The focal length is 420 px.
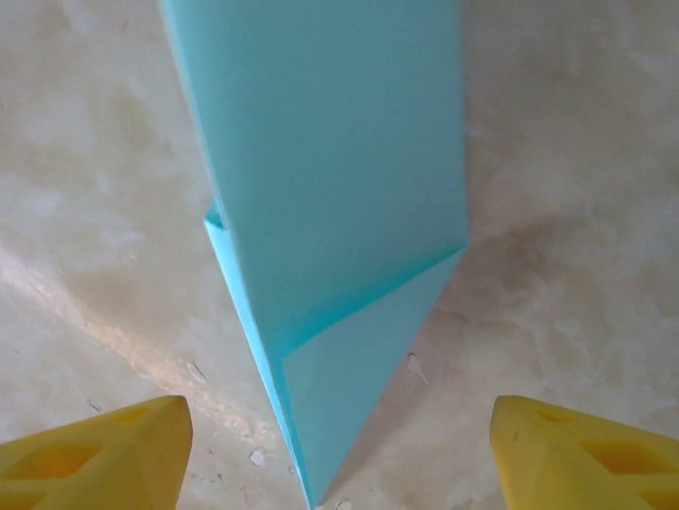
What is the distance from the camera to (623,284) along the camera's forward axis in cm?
19.3

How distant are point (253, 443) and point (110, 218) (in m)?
0.108

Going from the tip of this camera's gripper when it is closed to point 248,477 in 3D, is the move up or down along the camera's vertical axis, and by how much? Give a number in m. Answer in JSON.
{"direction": "down", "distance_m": 0.058}

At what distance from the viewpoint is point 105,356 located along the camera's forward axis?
0.538ft

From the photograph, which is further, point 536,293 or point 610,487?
point 536,293

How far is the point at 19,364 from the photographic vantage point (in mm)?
160

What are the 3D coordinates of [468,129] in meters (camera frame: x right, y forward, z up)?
(0.054, 0.173, 0.054)

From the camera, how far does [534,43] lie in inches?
6.80

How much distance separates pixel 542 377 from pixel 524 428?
130 mm

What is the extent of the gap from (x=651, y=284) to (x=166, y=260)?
0.218 metres

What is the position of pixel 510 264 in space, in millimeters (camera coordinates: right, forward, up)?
(75, 184, -2)

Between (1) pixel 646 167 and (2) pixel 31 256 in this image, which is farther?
(1) pixel 646 167

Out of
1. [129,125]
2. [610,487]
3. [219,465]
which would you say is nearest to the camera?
[610,487]

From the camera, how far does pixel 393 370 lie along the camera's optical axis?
181 millimetres

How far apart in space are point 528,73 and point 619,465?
0.511ft

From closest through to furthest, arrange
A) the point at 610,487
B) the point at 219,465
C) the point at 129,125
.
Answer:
the point at 610,487
the point at 129,125
the point at 219,465

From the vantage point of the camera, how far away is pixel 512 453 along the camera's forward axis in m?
0.085

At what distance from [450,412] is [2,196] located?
0.658ft

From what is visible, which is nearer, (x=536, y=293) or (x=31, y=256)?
(x=31, y=256)

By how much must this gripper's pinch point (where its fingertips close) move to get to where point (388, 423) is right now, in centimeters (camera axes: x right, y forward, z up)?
(2.1, 9.1, -3.7)

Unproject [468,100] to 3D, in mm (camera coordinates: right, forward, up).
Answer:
(53, 172, 66)

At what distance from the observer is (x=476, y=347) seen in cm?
18.6

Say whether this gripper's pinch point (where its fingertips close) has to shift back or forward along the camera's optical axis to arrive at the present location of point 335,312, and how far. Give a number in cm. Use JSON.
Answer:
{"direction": "forward", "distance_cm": 6.0}

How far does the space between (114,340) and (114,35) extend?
0.376 feet

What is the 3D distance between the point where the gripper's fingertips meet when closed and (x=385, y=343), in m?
0.080

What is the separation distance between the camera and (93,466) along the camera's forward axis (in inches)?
2.51

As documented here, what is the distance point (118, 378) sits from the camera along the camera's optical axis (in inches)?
6.53
